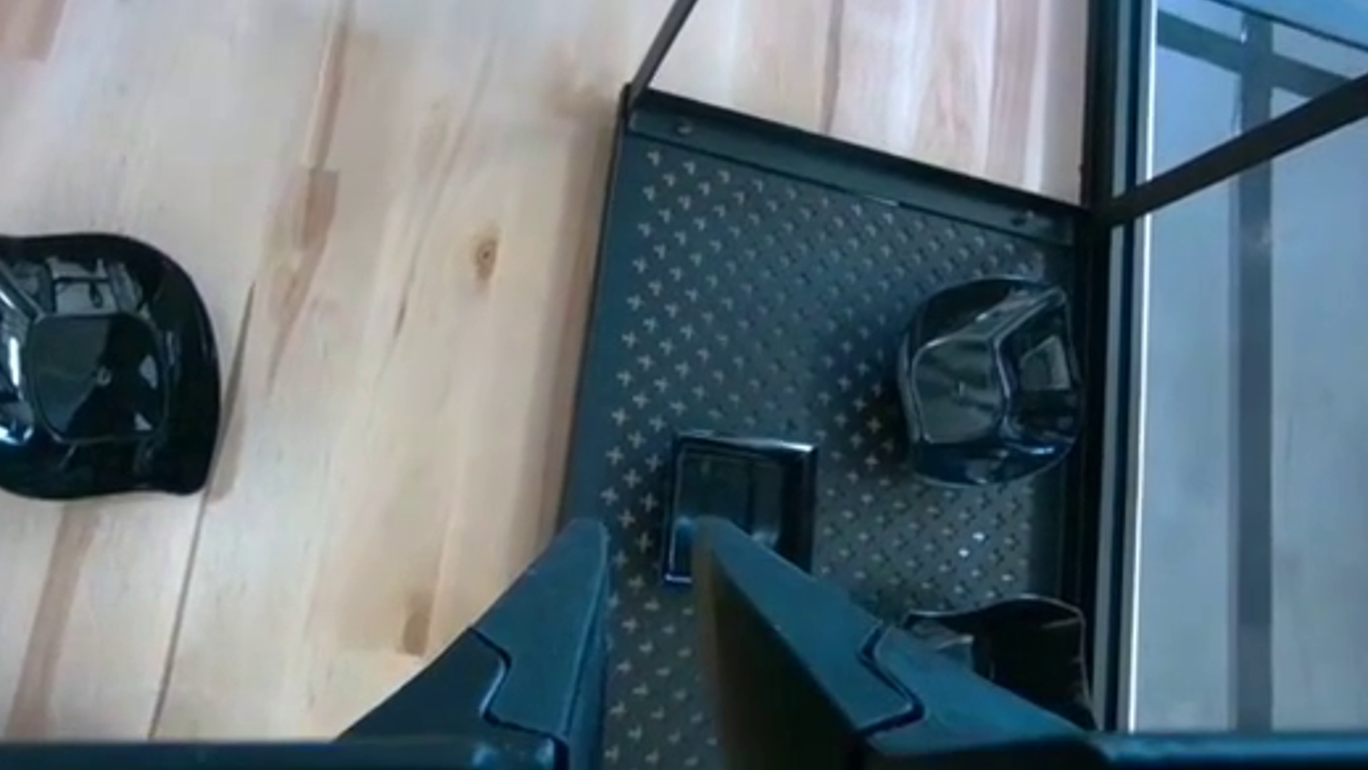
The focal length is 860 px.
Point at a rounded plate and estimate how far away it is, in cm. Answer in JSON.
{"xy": [987, 378], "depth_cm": 36.2}
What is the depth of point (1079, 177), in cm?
41.7
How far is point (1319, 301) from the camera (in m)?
1.552
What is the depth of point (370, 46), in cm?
34.3
